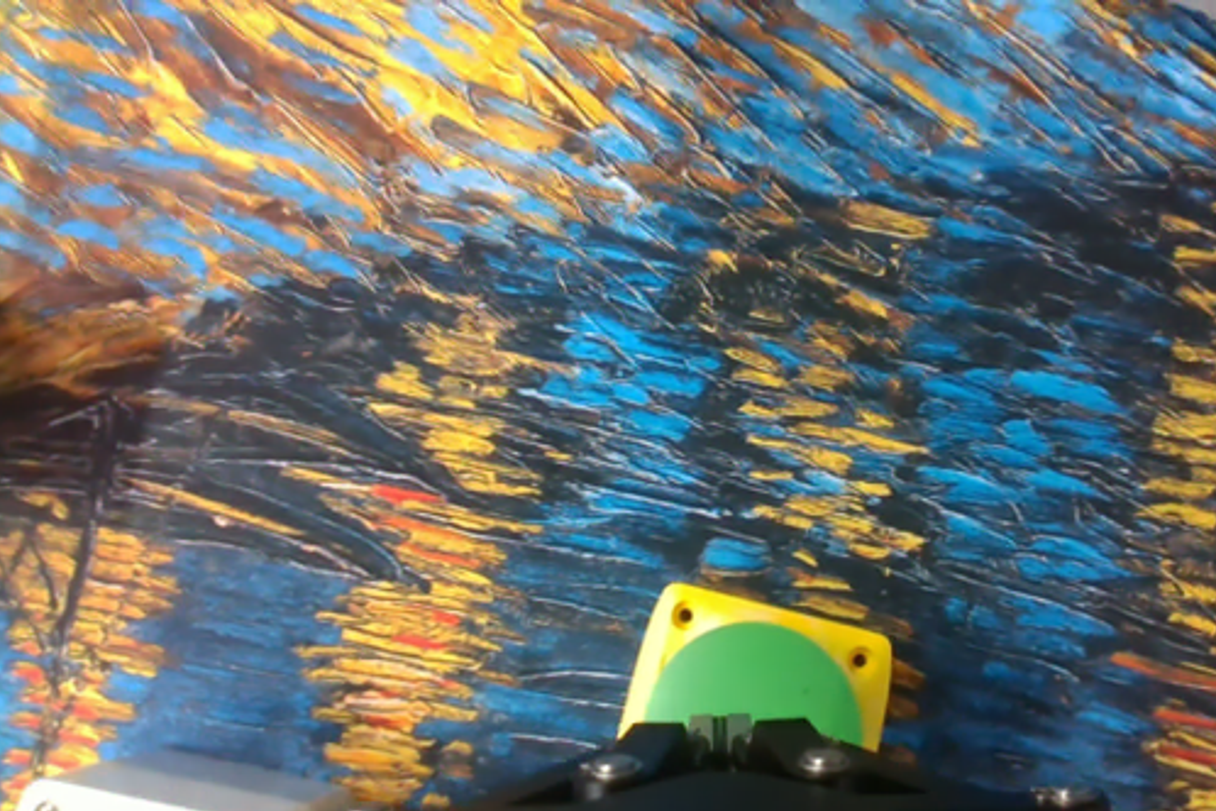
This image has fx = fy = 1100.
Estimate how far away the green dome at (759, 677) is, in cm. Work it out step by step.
Physical size: about 5.1 cm
Edges: (667, 667), (852, 688)
Apparent size = sqrt((852 - 667)^2 + (688 - 667)^2) = 186 px
Depth = focal length * physical size / apparent size = 1100 * 5.1 / 186 = 30.2 cm
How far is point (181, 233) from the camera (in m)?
0.406
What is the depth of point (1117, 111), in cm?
42.0
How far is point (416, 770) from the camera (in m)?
0.375
